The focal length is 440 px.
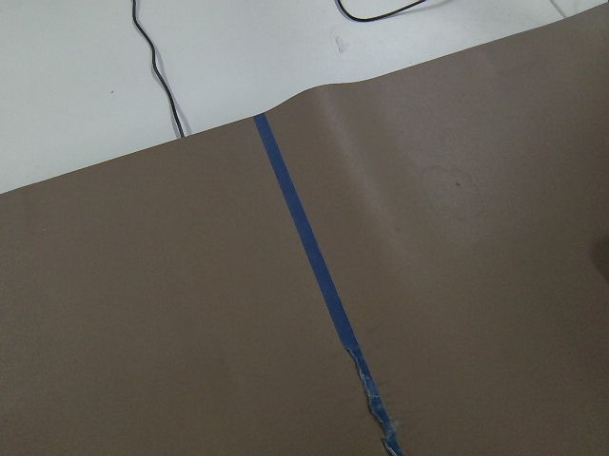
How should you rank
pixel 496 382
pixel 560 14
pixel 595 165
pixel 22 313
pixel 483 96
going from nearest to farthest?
pixel 496 382
pixel 22 313
pixel 595 165
pixel 483 96
pixel 560 14

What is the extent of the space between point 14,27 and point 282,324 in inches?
21.33

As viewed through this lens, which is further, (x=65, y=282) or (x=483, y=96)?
(x=483, y=96)

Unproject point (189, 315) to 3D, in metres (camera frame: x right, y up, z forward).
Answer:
(-0.079, -0.058, 0.303)

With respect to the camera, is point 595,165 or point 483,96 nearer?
point 595,165

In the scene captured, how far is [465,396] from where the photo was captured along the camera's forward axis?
0.909 ft

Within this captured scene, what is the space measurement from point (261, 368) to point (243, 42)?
406 mm

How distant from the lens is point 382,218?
0.326 meters

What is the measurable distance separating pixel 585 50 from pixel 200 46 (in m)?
0.407

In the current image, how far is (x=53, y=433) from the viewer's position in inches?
10.89

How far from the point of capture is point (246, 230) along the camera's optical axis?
32.6cm

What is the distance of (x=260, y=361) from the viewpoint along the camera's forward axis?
29.0 centimetres

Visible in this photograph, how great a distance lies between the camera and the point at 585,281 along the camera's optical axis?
0.994 ft

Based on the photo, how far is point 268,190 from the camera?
0.338 meters

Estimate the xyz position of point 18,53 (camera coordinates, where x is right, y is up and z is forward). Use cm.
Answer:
(-35.0, 21.7, 53.8)

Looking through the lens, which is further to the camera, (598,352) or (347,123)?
(347,123)

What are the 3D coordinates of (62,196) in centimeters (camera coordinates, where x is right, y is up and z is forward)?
(-18.8, 2.7, 34.3)

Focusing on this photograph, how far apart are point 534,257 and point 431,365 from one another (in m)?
0.108

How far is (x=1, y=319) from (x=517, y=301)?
355 millimetres

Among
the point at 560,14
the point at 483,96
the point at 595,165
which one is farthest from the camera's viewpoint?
the point at 560,14

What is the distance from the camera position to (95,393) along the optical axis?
0.936 ft

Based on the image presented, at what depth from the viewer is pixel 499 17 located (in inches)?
21.18

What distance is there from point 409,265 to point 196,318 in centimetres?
15.2
